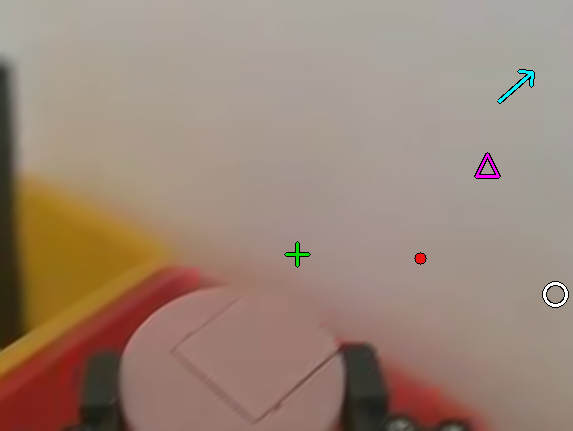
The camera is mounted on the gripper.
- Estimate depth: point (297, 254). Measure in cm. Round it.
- 39 centimetres
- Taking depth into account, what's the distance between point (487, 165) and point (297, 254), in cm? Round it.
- 12 centimetres
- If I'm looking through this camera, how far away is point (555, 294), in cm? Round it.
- 32 centimetres
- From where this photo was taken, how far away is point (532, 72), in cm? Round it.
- 29 centimetres
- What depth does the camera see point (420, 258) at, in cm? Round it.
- 35 centimetres
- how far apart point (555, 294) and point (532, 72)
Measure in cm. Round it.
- 10 centimetres
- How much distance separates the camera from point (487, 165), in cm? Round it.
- 31 centimetres
